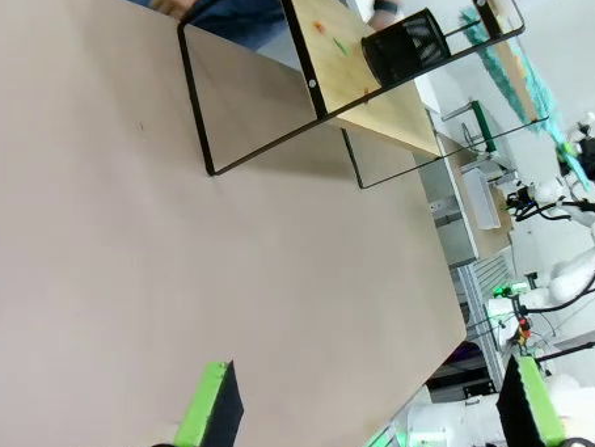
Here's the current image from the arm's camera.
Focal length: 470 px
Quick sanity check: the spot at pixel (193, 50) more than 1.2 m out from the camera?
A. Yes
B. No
B
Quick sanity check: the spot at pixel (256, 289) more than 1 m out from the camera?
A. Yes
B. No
B
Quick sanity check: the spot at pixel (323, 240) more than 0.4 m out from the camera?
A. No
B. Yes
B
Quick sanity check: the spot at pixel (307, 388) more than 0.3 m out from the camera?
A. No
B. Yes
B
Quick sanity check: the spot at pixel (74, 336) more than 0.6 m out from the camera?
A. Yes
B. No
B
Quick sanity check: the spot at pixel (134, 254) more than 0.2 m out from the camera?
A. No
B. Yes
B
